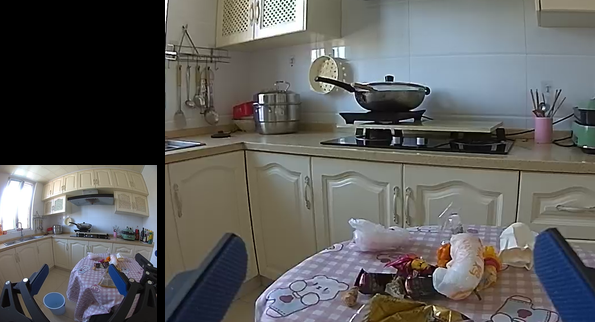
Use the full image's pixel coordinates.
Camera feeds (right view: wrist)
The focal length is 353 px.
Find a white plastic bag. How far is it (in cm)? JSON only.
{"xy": [378, 236], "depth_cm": 61.6}
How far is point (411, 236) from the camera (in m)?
0.648
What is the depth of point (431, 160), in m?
1.195
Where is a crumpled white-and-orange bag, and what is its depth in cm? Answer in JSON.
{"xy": [463, 267], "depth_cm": 45.9}
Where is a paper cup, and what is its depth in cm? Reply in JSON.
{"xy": [517, 244], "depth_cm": 53.8}
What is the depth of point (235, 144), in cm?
152.4
